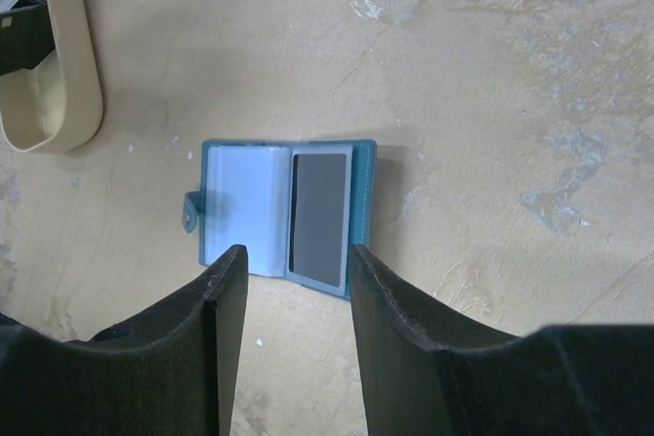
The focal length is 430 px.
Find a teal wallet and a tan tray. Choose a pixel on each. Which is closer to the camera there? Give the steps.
Teal wallet: pixel (280, 201), depth: about 31.1 cm
Tan tray: pixel (51, 104), depth: about 43.3 cm
Depths: 31.1 < 43.3
Answer: teal wallet
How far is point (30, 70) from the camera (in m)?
0.437
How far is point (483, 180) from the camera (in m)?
0.259
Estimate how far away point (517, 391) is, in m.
0.040
